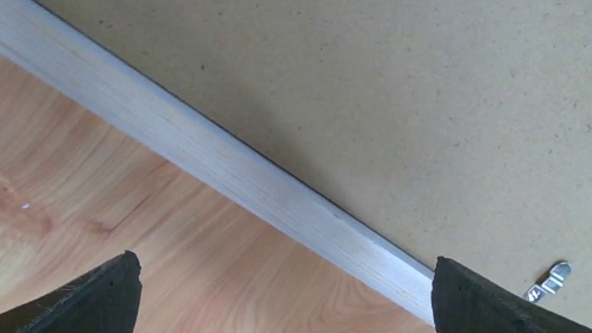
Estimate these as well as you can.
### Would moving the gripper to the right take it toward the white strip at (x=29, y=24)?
no

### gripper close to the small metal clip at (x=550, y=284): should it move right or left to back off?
left

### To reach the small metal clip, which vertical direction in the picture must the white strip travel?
down

